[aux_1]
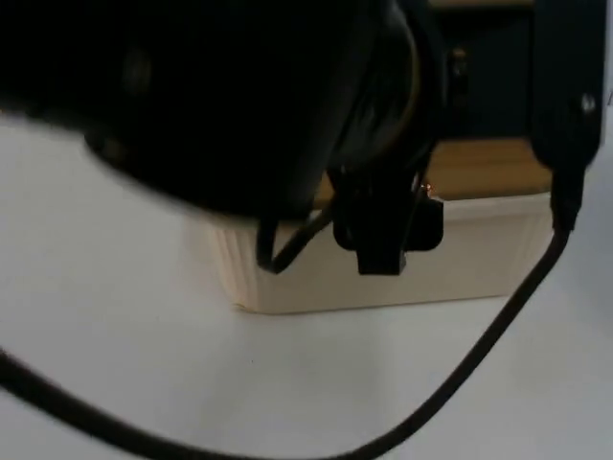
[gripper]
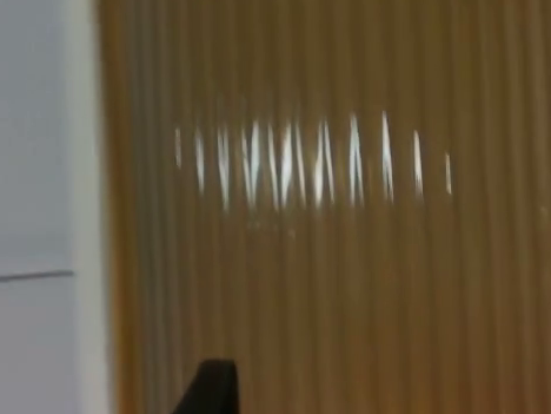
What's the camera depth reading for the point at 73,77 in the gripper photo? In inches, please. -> 21.0 in
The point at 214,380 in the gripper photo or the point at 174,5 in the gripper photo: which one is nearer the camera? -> the point at 214,380 in the gripper photo
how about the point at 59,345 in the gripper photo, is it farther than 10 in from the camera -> yes
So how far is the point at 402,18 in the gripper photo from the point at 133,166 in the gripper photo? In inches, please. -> 4.3 in
